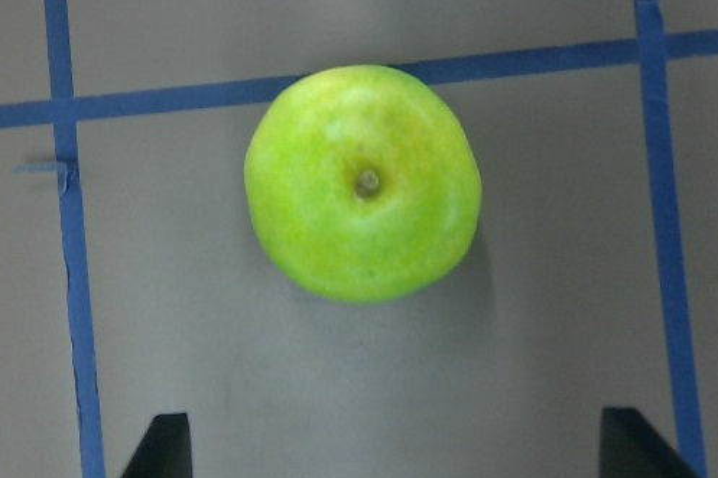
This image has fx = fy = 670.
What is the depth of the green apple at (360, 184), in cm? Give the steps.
Real span ≈ 7.9 cm
Endpoints: (317, 72), (402, 293)
Apparent span = √((402 − 317)² + (293 − 72)²) = 237 px
Distance = focal length × real span / apparent span = 670 × 7.9 / 237 = 22.3 cm
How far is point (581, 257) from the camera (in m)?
0.251
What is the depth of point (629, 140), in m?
0.252
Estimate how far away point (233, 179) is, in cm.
26.0
